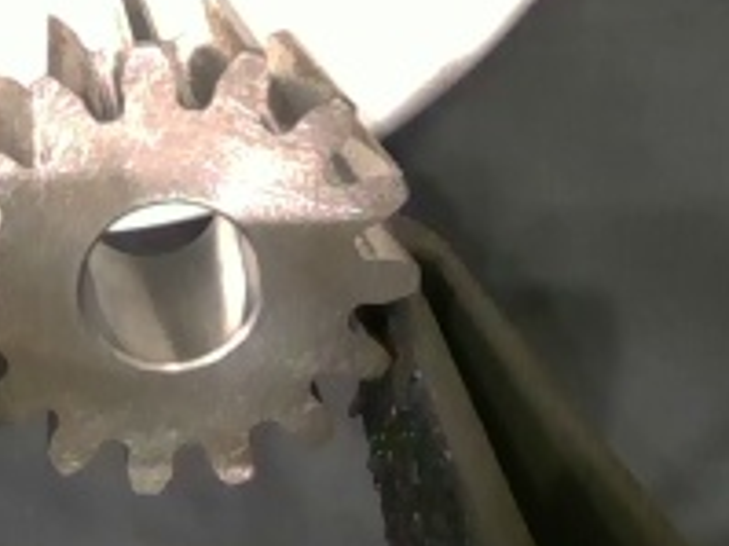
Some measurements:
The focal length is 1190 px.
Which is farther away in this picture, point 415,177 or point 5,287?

point 415,177

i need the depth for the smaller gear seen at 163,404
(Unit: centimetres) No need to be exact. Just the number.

11

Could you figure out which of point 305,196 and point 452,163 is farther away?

point 452,163

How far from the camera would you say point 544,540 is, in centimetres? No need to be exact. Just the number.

10

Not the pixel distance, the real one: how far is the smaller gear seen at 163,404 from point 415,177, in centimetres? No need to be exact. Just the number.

7

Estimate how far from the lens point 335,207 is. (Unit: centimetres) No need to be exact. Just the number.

10

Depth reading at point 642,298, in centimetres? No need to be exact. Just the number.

18

